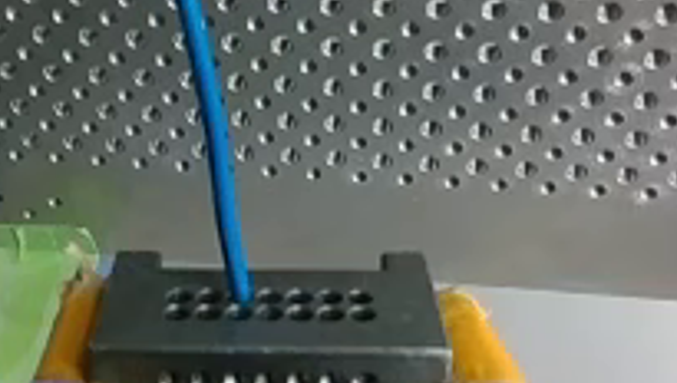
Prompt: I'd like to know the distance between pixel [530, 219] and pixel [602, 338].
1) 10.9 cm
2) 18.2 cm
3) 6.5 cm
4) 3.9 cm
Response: 1

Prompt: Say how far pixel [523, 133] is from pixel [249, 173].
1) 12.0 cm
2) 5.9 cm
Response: 1

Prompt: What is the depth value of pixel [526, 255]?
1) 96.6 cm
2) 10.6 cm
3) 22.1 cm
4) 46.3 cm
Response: 4

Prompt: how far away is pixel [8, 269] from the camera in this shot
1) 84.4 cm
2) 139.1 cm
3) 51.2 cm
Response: 3

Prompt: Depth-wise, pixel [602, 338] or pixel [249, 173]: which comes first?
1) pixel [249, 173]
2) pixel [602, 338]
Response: 1

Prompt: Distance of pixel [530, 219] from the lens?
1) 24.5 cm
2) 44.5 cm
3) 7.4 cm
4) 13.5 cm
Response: 2

